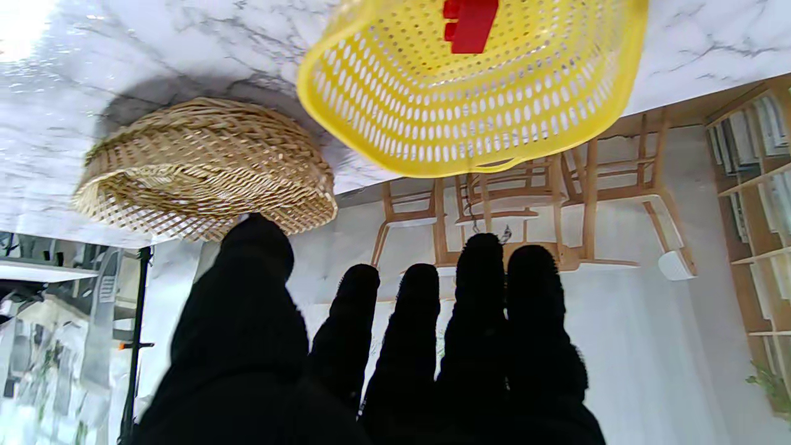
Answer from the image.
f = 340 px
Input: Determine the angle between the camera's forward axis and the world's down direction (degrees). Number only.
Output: 74
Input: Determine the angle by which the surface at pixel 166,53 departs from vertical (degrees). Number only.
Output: 90
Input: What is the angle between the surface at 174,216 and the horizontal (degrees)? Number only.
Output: 62
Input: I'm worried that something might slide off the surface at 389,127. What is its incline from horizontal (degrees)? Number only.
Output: 67
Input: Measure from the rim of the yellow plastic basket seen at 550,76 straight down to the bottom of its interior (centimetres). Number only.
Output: 6.6
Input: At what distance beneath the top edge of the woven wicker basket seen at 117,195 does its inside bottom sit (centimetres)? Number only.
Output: 6.2
